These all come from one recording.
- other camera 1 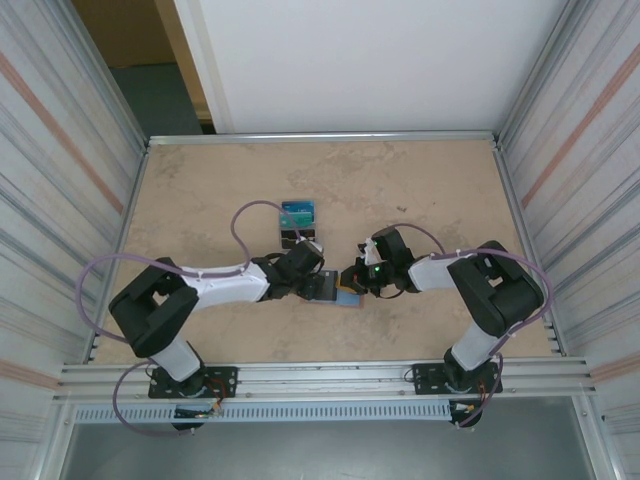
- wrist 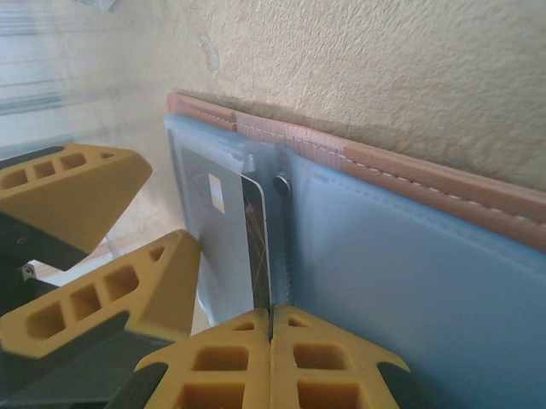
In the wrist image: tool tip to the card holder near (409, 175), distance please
5.6 cm
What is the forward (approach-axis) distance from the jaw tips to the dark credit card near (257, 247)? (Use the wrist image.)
1.4 cm
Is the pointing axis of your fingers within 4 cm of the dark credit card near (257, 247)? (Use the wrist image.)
Yep
